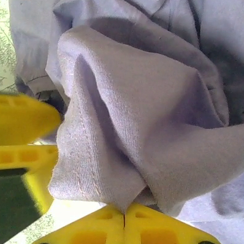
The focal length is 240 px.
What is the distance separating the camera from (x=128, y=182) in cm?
9.0

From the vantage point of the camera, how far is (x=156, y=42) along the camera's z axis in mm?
156

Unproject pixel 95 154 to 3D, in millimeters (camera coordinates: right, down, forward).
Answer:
(-10, 13, 91)

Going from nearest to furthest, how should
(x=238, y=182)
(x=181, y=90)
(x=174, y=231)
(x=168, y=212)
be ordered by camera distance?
(x=174, y=231), (x=168, y=212), (x=181, y=90), (x=238, y=182)

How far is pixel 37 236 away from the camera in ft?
0.912

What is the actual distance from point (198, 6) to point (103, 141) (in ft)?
0.414

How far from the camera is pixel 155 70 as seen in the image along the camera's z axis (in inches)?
4.87

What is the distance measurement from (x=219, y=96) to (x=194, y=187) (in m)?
0.073

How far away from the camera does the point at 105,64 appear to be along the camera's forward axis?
0.356ft

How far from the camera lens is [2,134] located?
0.591 feet

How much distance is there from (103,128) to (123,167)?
0.018 m

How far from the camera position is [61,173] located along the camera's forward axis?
9.8cm

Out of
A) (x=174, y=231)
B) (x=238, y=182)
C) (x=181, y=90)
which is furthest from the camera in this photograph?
(x=238, y=182)

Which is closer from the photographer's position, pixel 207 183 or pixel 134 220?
pixel 134 220

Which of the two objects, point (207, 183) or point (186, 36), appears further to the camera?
point (186, 36)

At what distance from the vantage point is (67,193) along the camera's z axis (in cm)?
9.5

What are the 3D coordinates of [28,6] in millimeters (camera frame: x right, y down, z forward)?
(-92, -114, 233)

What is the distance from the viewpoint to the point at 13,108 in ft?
0.572

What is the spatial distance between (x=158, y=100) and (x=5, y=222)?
10.4 cm

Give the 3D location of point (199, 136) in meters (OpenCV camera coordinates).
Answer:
(0.038, 0.007, 0.116)

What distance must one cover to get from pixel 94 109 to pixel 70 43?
44 millimetres

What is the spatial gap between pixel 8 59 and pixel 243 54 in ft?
0.964

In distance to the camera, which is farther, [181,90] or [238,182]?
[238,182]
